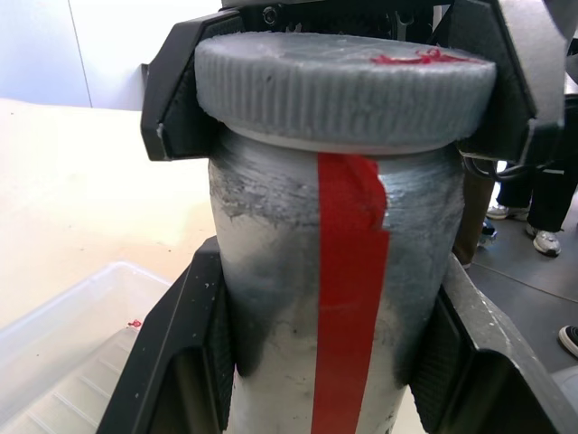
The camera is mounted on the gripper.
Looking through the camera, the surface at (363, 393) is about 70 millimetres away.
The camera sees the surface at (215, 292) at a depth of 66 millimetres.
In this image, the depth of the surface at (387, 347) is roughly 65 millimetres.
Relative to the camera, the surface at (401, 27) sits at a depth of 88 millimetres.
